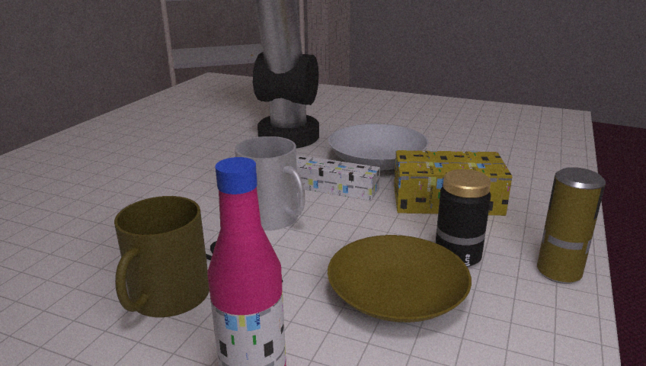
Please tell me whether the can at (570, 224) or the mug at (275, 180) is farther from the camera. Reply in plain English.
Answer:
The mug is the farther one.
Please tell me the depth of pixel (371, 129) as seen from the camera. Reply in plain English.
Answer:
Looks like 104.4 centimetres.
The bowl at (399, 277) from pixel (417, 181), distance? Reply in plain English.
Answer:
Somewhere around 18.2 centimetres.
From where this photo was taken, how far away is the box at (430, 171)? Reply in plain English.
Answer:
It's about 77.8 centimetres away.
How much is the distance from pixel (462, 182) to the can at (570, 224)? Reply in plain English.
Answer:
Somewhere around 12.8 centimetres.
